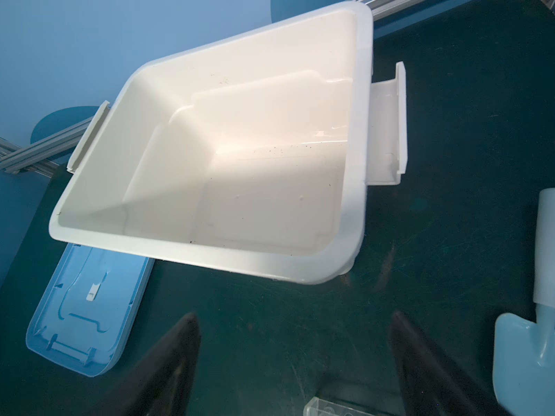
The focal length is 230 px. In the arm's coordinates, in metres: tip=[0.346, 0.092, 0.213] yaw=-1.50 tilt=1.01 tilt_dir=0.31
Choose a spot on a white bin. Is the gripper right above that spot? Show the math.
White bin: at (206, 252)
Where the gripper would land: (352, 325)
Error right in the image ~ -0.071 m
Error up in the image ~ 0.042 m
Image right, in the arm's axes = (cos(yaw), sin(yaw)) = (cos(-1.50), sin(-1.50)) = (0.071, -0.997)
Image up, in the arm's axes = (-sin(yaw), cos(yaw)) = (0.997, 0.071)
Move = error right * image right + error up * image up = -0.071 * (0.071, -0.997) + 0.042 * (0.997, 0.071) = (0.037, 0.074) m
Goal = tip + move = (0.346, 0.092) + (0.037, 0.074) = (0.383, 0.166) m
Distance to move = sqrt(0.037**2 + 0.074**2) = 0.083 m
Lined up (within 0.02 m)? 0.083 >= 0.02, so no
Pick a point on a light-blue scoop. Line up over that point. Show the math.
Light-blue scoop: at (548, 360)
Where the gripper would land: (352, 325)
Error right in the image ~ 0.159 m
Error up in the image ~ -0.026 m
Image right, in the arm's axes = (cos(yaw), sin(yaw)) = (cos(-1.50), sin(-1.50)) = (0.071, -0.997)
Image up, in the arm's axes = (-sin(yaw), cos(yaw)) = (0.997, 0.071)
Move = error right * image right + error up * image up = 0.159 * (0.071, -0.997) + (-0.026) * (0.997, 0.071) = (-0.015, -0.160) m
Goal = tip + move = (0.346, 0.092) + (-0.015, -0.160) = (0.331, -0.068) m
Distance to move = sqrt((-0.015)**2 + (-0.160)**2) = 0.161 m
Already lined up (within 0.02 m)? 0.161 >= 0.02, so no
